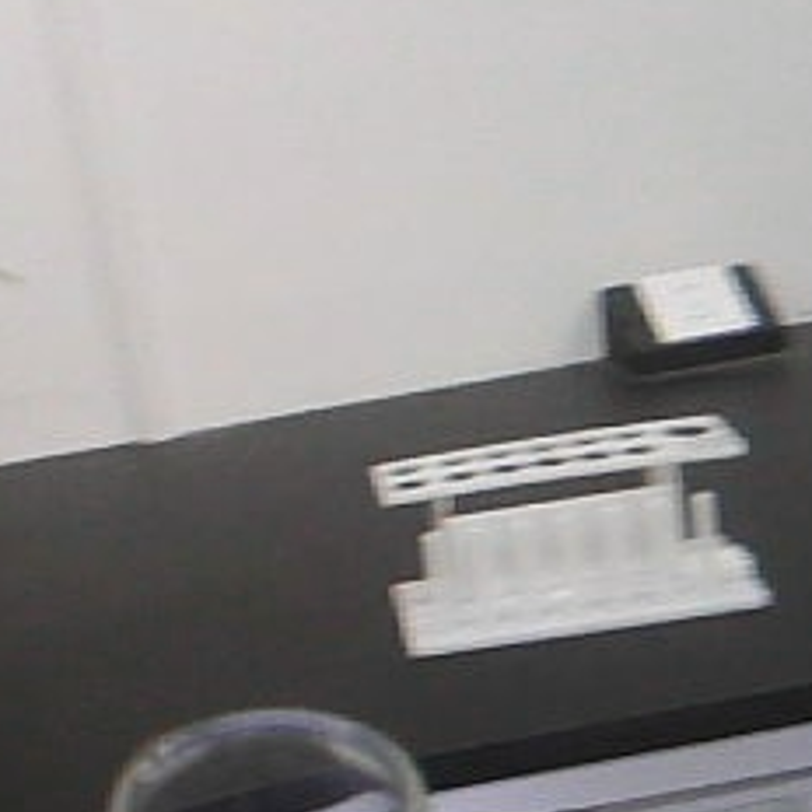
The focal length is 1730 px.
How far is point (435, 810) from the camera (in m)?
0.928
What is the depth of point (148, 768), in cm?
11.1
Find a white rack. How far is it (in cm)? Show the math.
Pixel: (610, 558)
Endpoints: (555, 437), (584, 631)
Span in pixels = √((584 - 555)² + (631 - 437)²) = 196 px
Physical span ≈ 12.3 cm
Depth = focal length × physical span / span in pixels = 1730 × 12.3 / 196 = 108.6 cm
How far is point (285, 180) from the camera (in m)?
1.550
